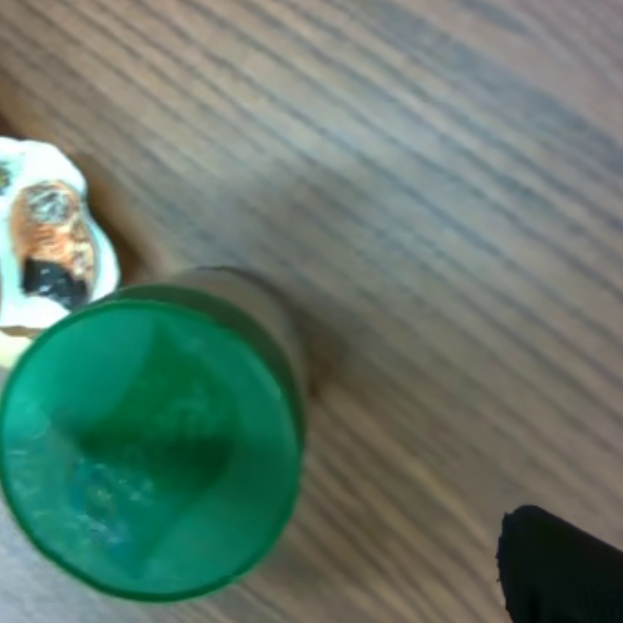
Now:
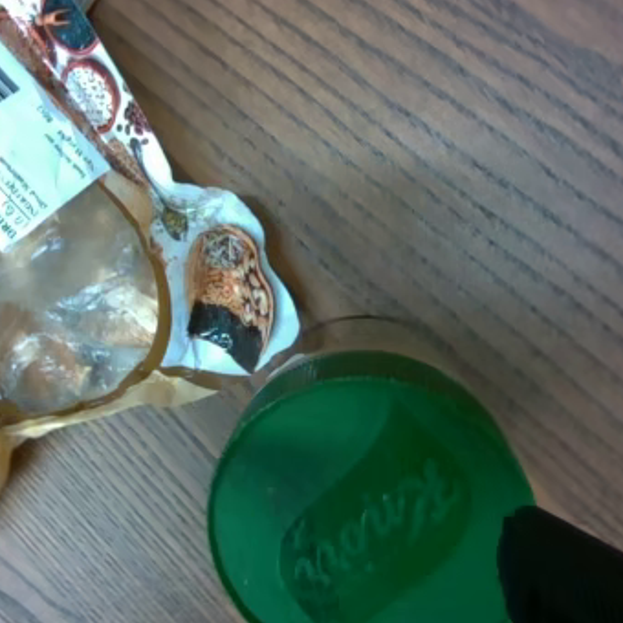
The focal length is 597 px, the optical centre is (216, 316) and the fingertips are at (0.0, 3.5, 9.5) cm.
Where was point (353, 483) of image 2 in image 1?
[126, 406]
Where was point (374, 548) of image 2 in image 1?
[152, 468]
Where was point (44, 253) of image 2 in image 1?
out of view
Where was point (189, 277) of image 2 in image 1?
[13, 233]
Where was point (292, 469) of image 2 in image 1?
[68, 396]
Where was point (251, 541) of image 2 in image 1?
[37, 470]
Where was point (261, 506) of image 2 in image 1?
[43, 433]
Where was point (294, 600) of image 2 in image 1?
[81, 527]
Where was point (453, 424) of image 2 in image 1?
[217, 342]
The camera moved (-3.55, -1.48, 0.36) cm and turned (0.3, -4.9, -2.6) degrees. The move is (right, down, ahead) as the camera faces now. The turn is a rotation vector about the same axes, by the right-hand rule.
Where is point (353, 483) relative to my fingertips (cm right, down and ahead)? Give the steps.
Match in image 1: (126, 406)
Lens distortion: small
Corrected for the turn = (126, 406) rotated by (-0.3, 4.9, 2.6) degrees = (174, 405)
Parallax in x = 174 − 353 = -179 px
Pixels from centre = 174 − 216 = -42 px
Depth = (focal length × move right − pixels from centre × move ahead) / parallax = (597 × (-3.55) − (-42) × 0.36) / (-179) = (-2119.35 − (-15.12)) / (-179) = -2104.23 / (-179) = 11.8 cm
Right of the camera = (x − centre x) × depth / focal length = (353 − 216) × 11.8 / 597 = 2.7 cm
Down from the camera = (y − centre y) × depth / focal length = (483 − 316) × 11.8 / 597 = 3.3 cm
From the fingertips = (right, down, depth) − fingertips = (2.7, 3.3, 11.8) − (0.0, 3.5, 9.5) = (2.7, -0.2, 2.3) cm
Would the fingertips close on that exact spot? no
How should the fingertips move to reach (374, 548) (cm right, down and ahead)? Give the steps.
Match in image 1: (152, 468)
Lens distortion: small
Corrected for the turn = (152, 468) rotated by (-0.3, 4.9, 2.6) degrees = (196, 469)
Parallax in x = 196 − 374 = -178 px
Pixels from centre = 196 − 216 = -20 px
Depth = (focal length × move right − pixels from centre × move ahead) / parallax = (597 × (-3.55) − (-20) × 0.36) / (-178) = (-2119.35 − (-7.2)) / (-178) = -2112.15 / (-178) = 11.9 cm
Right of the camera = (x − centre x) × depth / focal length = (374 − 216) × 11.9 / 597 = 3.1 cm
Down from the camera = (y − centre y) × depth / focal length = (548 − 316) × 11.9 / 597 = 4.6 cm
From the fingertips = (right, down, depth) − fingertips = (3.1, 4.6, 11.9) − (0.0, 3.5, 9.5) = (3.1, 1.1, 2.4) cm
Would the fingertips close on that exact spot? no
